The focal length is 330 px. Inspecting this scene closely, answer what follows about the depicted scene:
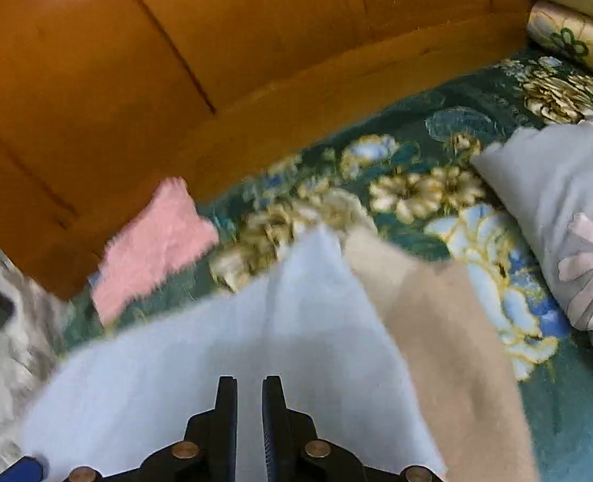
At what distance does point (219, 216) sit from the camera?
508 mm

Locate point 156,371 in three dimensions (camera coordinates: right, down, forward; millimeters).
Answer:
(-88, 82, 184)

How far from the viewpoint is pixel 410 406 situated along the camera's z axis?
0.12m

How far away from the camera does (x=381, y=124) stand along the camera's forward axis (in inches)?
21.05

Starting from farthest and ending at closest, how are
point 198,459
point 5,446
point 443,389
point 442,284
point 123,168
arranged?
point 123,168
point 5,446
point 442,284
point 443,389
point 198,459

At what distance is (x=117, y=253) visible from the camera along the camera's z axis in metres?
0.47

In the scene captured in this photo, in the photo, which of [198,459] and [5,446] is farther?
[5,446]

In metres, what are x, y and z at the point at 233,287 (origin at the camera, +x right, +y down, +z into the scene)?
(-0.078, 0.057, 0.405)

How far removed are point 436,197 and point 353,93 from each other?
0.848 feet

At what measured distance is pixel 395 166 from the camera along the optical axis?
45.4 cm

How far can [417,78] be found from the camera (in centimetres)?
56.7

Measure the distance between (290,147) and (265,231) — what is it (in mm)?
182

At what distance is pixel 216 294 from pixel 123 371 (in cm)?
22.0

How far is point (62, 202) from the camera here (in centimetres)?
42.1

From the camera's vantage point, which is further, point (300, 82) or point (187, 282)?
point (300, 82)

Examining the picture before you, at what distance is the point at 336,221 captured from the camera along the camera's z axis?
1.385 feet

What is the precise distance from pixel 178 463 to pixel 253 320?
0.405 feet

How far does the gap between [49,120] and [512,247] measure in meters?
0.60

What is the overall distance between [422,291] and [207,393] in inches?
5.63

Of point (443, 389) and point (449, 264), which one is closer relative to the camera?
point (443, 389)

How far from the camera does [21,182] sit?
36.7cm

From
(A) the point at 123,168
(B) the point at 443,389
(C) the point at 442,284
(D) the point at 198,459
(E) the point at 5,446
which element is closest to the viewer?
(D) the point at 198,459

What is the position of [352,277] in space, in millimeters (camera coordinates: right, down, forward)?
(31, 19, 181)
